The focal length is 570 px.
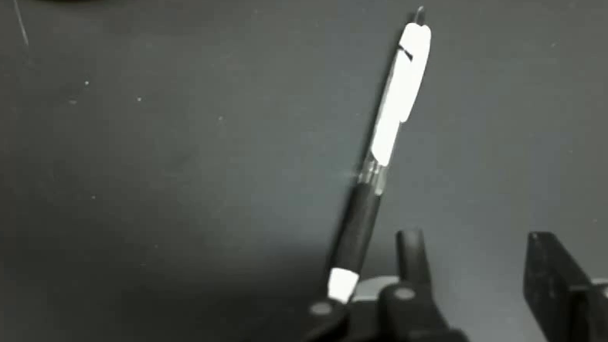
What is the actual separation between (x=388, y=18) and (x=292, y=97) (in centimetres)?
5.9

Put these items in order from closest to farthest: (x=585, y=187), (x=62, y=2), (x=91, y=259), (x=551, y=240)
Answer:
(x=551, y=240) < (x=91, y=259) < (x=62, y=2) < (x=585, y=187)

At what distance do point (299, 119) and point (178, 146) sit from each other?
48mm

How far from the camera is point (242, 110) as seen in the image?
0.748 feet

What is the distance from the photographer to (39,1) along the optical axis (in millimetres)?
223

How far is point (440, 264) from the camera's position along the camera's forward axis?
0.748 feet

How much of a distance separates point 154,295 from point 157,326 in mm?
11

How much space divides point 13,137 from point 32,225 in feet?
0.102

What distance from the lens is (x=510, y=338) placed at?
22.6cm

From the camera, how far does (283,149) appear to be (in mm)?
227

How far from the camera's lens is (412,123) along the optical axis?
0.791 ft

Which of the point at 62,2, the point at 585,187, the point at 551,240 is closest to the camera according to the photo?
the point at 551,240

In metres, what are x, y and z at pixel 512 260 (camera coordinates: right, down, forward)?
(0.090, 0.039, 0.235)

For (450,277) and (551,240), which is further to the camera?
(450,277)

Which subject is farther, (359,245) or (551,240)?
(359,245)

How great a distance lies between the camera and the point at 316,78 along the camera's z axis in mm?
237

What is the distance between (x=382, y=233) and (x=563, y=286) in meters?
0.103

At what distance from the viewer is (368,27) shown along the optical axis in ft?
0.815

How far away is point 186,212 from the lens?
0.214 metres

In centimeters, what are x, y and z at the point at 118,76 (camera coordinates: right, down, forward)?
(-6.7, -3.4, 22.2)

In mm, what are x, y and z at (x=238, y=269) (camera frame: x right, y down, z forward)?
(-24, 36, 212)

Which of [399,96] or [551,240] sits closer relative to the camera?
[551,240]

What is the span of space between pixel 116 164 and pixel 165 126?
0.073ft
